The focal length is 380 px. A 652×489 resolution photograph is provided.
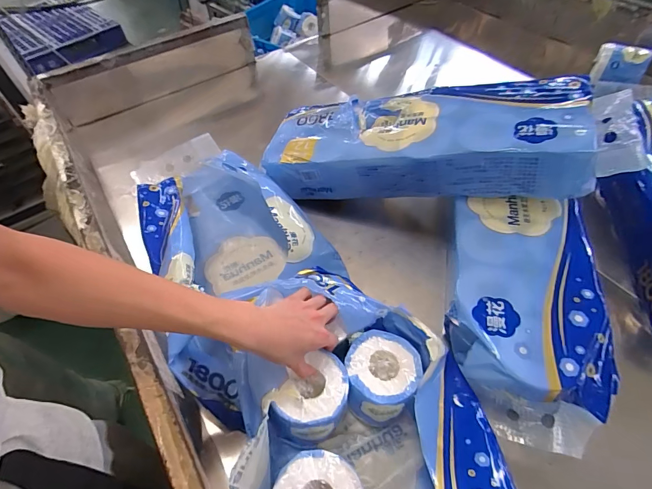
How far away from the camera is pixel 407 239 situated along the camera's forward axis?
78.8 cm

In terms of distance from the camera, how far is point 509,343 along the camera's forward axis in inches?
20.81

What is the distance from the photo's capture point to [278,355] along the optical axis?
1.475 feet

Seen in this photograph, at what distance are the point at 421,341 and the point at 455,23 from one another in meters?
1.273

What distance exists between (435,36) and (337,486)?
53.80 inches

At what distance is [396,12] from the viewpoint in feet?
4.606

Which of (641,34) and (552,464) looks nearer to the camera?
(552,464)

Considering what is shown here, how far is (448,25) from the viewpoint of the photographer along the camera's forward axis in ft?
4.488

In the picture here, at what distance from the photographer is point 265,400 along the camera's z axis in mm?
479

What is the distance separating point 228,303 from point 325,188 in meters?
0.425

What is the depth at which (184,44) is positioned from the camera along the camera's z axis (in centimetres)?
112.3

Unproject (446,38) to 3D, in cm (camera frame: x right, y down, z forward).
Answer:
(40.9, -70.0, 129.9)

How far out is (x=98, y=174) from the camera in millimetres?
911

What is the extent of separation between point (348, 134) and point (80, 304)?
0.573 metres

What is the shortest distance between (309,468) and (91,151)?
1109 mm

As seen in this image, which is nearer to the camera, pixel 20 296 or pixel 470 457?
pixel 20 296

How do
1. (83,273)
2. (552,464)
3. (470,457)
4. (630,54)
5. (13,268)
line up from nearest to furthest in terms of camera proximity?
(13,268), (83,273), (470,457), (552,464), (630,54)

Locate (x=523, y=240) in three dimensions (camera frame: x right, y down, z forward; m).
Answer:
(0.325, -0.007, 0.631)

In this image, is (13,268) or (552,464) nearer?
(13,268)

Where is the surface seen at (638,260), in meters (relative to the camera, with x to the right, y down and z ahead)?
(0.536, 0.028, 0.658)

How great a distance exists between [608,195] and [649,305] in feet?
0.794

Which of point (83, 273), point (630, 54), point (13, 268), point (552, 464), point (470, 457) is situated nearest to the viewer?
point (13, 268)

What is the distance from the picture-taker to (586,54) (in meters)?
1.142
